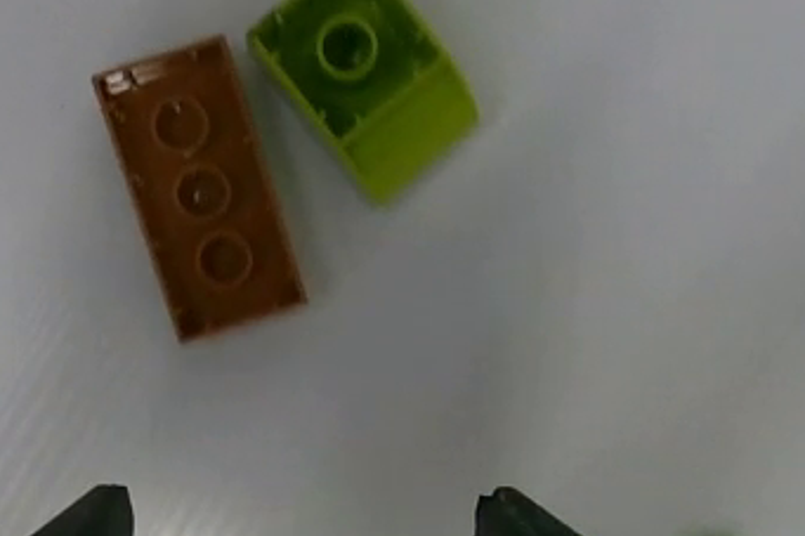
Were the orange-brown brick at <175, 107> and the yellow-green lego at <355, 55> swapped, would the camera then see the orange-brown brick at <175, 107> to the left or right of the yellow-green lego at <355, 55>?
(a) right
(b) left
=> (a) right
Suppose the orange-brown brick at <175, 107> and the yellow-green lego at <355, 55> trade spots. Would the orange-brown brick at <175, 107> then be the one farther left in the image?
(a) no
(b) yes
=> (a) no
